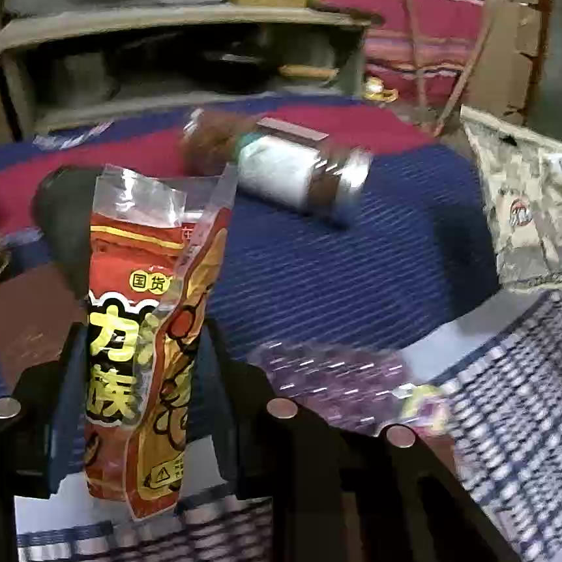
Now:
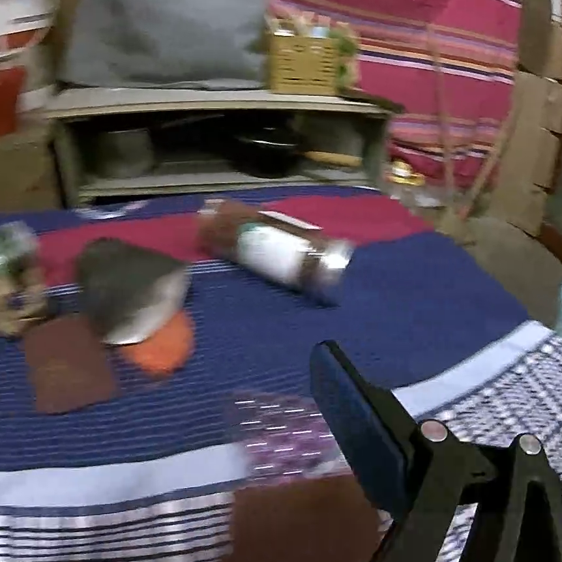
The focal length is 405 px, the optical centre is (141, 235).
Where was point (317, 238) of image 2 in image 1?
[326, 147]
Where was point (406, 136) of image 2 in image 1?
[376, 53]
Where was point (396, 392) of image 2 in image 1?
[446, 328]
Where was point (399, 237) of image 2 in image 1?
[406, 150]
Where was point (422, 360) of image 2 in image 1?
[459, 289]
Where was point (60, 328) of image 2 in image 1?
[26, 288]
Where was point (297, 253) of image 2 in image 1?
[306, 167]
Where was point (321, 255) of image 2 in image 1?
[335, 167]
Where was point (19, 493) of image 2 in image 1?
hidden
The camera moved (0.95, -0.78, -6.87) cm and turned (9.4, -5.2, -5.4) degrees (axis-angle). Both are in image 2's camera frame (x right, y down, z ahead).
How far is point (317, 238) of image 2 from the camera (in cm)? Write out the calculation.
Same point in image 1: (326, 147)
Lens distortion: too large to triangulate
Estimated depth ≈ 31.6 cm
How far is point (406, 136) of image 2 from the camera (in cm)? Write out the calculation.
Same point in image 1: (376, 53)
Lens distortion: too large to triangulate
Estimated depth ≈ 119.2 cm
